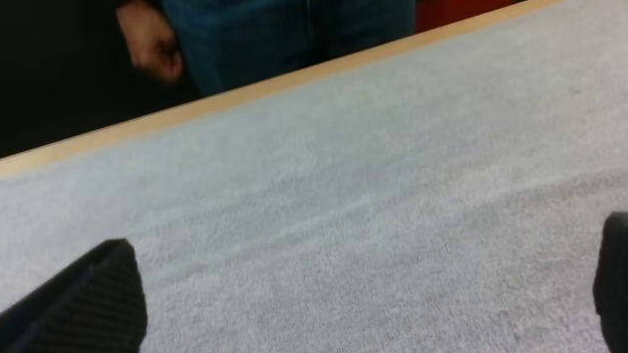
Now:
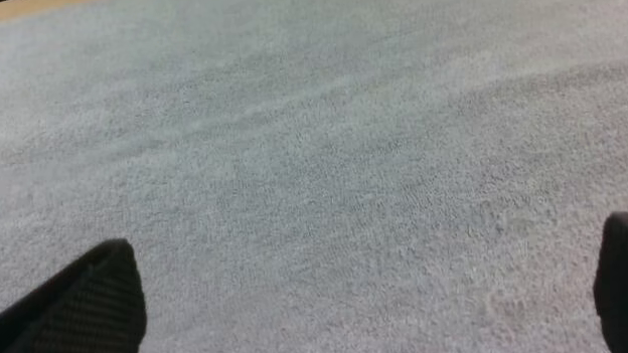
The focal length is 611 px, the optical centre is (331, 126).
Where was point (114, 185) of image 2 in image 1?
[165, 309]
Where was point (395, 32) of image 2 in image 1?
[411, 151]
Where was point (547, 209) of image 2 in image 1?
[560, 316]
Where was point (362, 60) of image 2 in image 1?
[383, 179]
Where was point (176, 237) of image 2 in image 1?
out of view
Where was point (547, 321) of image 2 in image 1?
out of view
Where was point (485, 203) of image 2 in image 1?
[503, 313]
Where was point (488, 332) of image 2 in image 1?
out of view
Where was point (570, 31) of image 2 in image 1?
[571, 142]
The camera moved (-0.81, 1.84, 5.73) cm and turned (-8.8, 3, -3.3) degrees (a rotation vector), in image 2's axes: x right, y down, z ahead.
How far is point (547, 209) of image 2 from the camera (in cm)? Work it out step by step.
Match in image 1: (560, 316)
Lens distortion: small
With the camera's turn undone = (560, 316) rotated by (8.8, -3, 3.3) degrees = (509, 226)
Disparity in x = 509 - 547 = -38 px
Pixels from centre = 509 - 331 = 178 px
Depth = (focal length * move right - pixels from centre * move ahead) / disparity = (611 * (-0.81) - 178 * 5.73) / (-38) = (-494.91 - 1019.94) / (-38) = -1514.85 / (-38) = 39.9 cm
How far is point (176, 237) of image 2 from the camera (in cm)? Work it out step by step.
Match in image 1: out of view, so can't triangulate
Depth ≈ 39.7 cm
